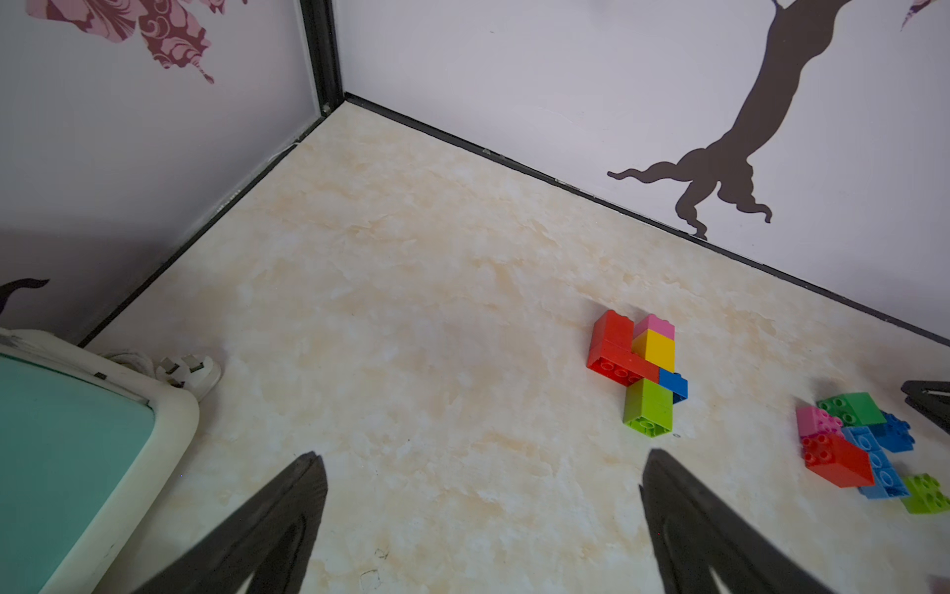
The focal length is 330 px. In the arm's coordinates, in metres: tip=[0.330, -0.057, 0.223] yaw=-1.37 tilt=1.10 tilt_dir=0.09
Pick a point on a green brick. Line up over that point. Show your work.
Green brick: at (648, 407)
Spot straight below the gripper: (423, 515)
Error right in the image ~ 0.203 m
Error up in the image ~ 0.082 m
Image right, in the arm's axes = (cos(yaw), sin(yaw)) = (cos(-1.37), sin(-1.37)) = (0.199, -0.980)
Image up, in the arm's axes = (-sin(yaw), cos(yaw)) = (0.980, 0.199)
Move = error right * image right + error up * image up = 0.203 * (0.199, -0.980) + 0.082 * (0.980, 0.199) = (0.121, -0.183) m
Goal = tip + move = (0.330, -0.057) + (0.121, -0.183) = (0.451, -0.240) m
Length of the move = sqrt(0.121**2 + (-0.183)**2) = 0.219 m
Already lined up (within 0.02 m)? 0.219 >= 0.02, so no
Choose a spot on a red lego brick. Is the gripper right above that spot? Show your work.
Red lego brick: at (836, 459)
Spot straight below the gripper: (423, 515)
Error right in the image ~ 0.403 m
Error up in the image ~ 0.046 m
Image right, in the arm's axes = (cos(yaw), sin(yaw)) = (cos(-1.37), sin(-1.37)) = (0.199, -0.980)
Image up, in the arm's axes = (-sin(yaw), cos(yaw)) = (0.980, 0.199)
Move = error right * image right + error up * image up = 0.403 * (0.199, -0.980) + 0.046 * (0.980, 0.199) = (0.125, -0.386) m
Goal = tip + move = (0.330, -0.057) + (0.125, -0.386) = (0.455, -0.443) m
Length of the move = sqrt(0.125**2 + (-0.386)**2) = 0.406 m
Lined up (within 0.02 m)? 0.406 >= 0.02, so no
